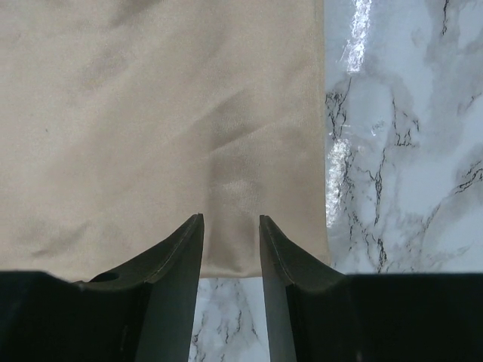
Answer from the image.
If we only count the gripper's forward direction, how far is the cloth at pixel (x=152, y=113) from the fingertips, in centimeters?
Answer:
About 6.4 centimeters.
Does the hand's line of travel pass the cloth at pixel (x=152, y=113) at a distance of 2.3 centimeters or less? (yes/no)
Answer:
No.
